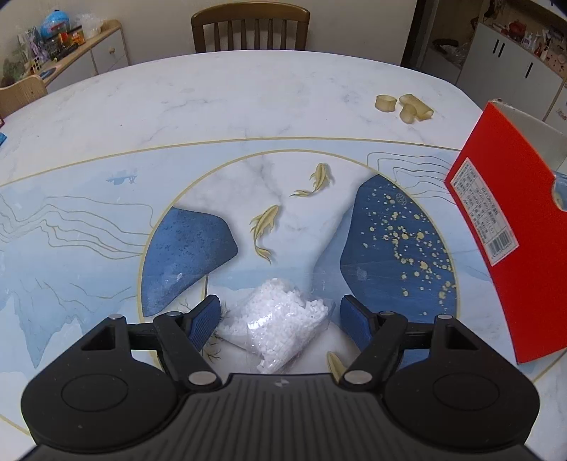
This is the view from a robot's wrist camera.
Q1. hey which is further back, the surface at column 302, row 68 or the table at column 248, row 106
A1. The surface at column 302, row 68

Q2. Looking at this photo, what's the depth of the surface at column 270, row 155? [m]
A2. 0.251 m

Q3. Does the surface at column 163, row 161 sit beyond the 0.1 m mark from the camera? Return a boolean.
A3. True

